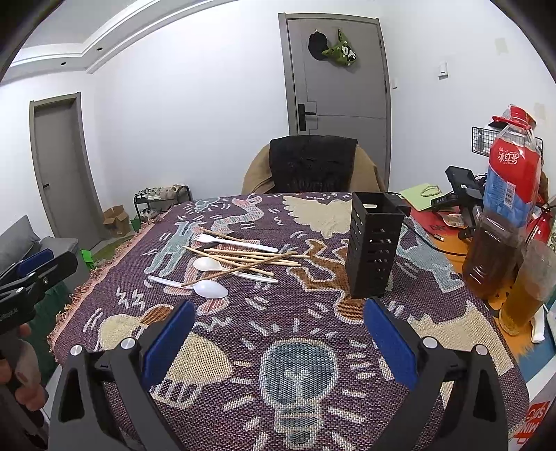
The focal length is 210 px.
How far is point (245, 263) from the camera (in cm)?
35.1
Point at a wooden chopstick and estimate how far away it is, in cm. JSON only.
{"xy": [280, 256], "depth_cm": 34.6}
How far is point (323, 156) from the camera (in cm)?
66.9
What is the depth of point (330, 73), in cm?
130.3
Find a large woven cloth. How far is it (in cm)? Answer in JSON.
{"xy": [282, 365], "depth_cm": 19.0}
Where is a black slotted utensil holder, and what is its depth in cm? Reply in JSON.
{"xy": [377, 220], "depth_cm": 20.5}
